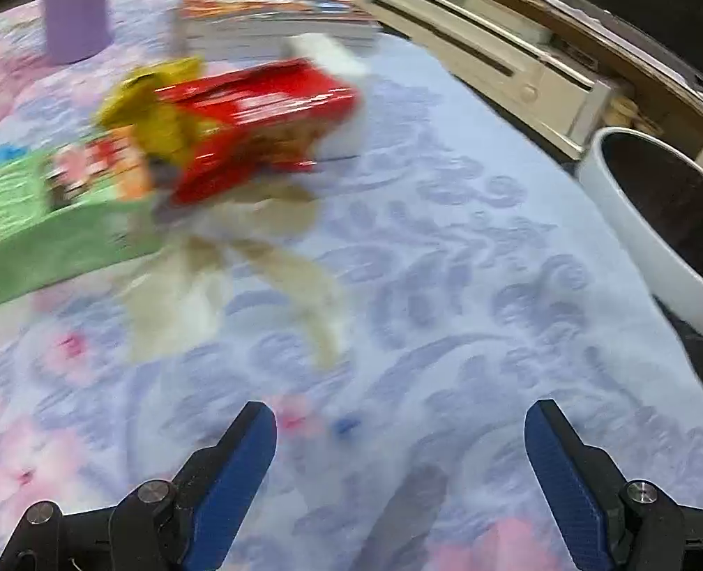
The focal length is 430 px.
What's the range from the camera to the green carton @ (48, 214) in cm? Round it.
~12 centimeters.

What's the z-distance of the red snack box @ (257, 123) from the camera in cm? Round it.
~15 centimeters.

Estimate how far from the lens the yellow wrapper @ (153, 113) is. Report lengths in cm. Round it.
~18 centimeters.

How far apart are the green carton @ (48, 214) and the yellow wrapper @ (153, 113) in real space, point to point in cm? Round it.
~8 centimeters.

Estimate how far the spot at (90, 335) lies from the red snack box @ (257, 123) in the physical scene. Report lengths in cm. Round it.
~10 centimeters.

From the camera, how far is the spot at (69, 401) in cm? Round it.
~12 centimeters.

From the camera's point of view, is the spot at (140, 37) or the spot at (624, 441) farther away?
The spot at (140, 37).

